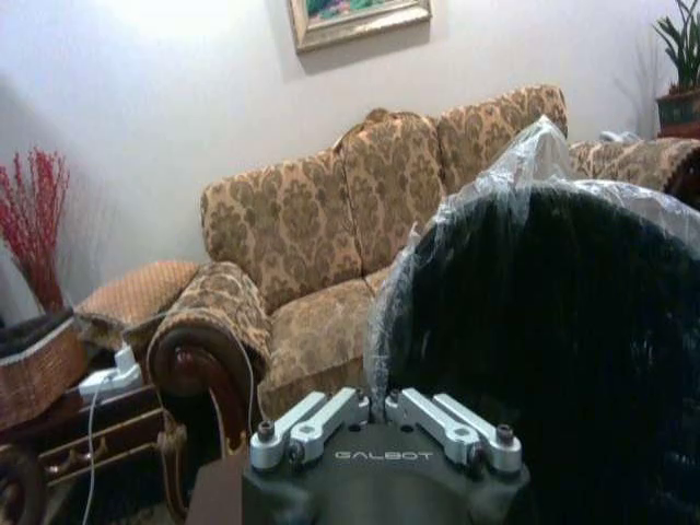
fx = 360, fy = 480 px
Of the point at (x=196, y=314) and the point at (x=234, y=106), the one sitting further away is the point at (x=234, y=106).
Along the camera's viewing axis, the point at (x=536, y=30) is 2.19 meters out.
From where the picture was taken, the point at (x=473, y=126) is about 1.90 meters away.
Looking at the point at (x=160, y=317) and the point at (x=43, y=275), the camera sits closer to the point at (x=160, y=317).
The point at (x=217, y=268) lies at roughly 1.65 meters from the camera.
